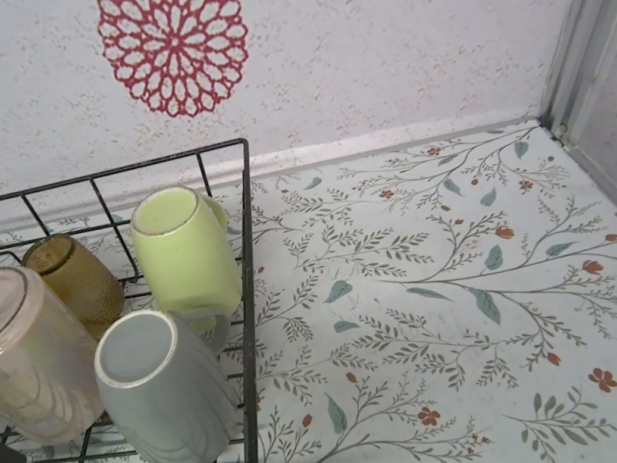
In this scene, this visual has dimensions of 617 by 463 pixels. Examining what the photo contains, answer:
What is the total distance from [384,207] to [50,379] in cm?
36.5

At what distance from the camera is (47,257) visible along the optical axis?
1.074 ft

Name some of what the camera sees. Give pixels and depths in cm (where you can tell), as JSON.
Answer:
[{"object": "black wire dish rack", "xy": [251, 417]}, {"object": "lime-yellow tumbler", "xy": [186, 256], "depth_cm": 30.0}, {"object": "amber glass", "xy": [74, 284]}, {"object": "grey tumbler", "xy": [162, 385], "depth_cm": 21.3}, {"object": "pearly pink mug", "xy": [8, 356], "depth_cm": 22.3}]

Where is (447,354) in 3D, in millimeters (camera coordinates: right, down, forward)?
(112, 97, 339)

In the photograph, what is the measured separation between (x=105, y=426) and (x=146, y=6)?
0.411 metres

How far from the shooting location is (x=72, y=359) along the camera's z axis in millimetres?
268

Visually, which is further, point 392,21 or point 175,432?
point 392,21

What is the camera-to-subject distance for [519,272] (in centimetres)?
38.9

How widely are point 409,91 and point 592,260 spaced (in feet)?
0.918

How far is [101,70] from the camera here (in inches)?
18.67

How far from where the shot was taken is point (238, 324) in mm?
370

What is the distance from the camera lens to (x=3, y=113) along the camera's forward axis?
1.585ft

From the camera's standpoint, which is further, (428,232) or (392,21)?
(392,21)

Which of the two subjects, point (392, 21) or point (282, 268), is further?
point (392, 21)

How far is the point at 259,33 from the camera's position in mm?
480

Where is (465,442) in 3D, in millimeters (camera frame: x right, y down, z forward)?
(111, 143, 291)

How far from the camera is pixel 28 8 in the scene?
42.4 cm

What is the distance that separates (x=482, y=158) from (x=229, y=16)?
32.9 centimetres
